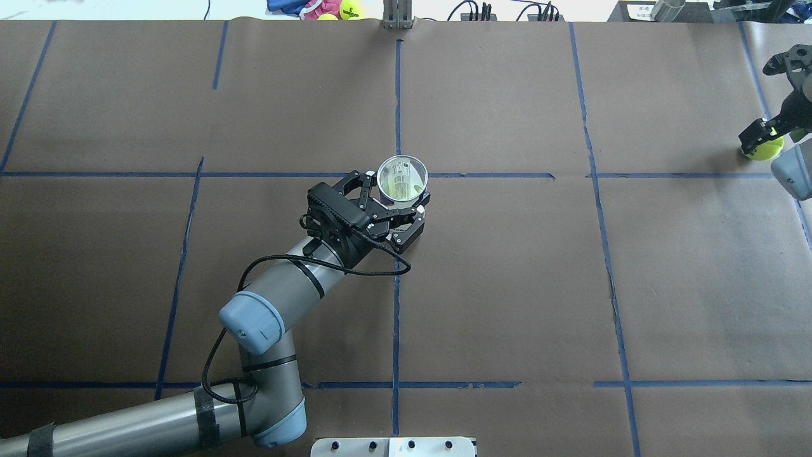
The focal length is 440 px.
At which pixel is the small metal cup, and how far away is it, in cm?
(661, 13), 108.0 cm
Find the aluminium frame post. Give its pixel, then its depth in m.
(397, 15), 0.993 m
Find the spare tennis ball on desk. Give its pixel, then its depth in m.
(348, 9), 1.120 m
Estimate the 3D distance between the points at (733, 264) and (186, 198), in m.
1.05
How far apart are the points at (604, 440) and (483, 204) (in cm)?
45.9
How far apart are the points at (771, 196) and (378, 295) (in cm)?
81.0
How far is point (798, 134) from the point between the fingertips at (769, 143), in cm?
4.8
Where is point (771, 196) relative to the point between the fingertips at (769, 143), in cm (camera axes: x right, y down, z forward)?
1.6, 10.3, 1.3
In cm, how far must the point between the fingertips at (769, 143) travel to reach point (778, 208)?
13.0
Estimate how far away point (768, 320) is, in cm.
80.1
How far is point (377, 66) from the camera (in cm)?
99.2
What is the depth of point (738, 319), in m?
0.80
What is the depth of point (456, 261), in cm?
83.2
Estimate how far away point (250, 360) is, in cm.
60.7
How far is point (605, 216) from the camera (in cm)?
86.6
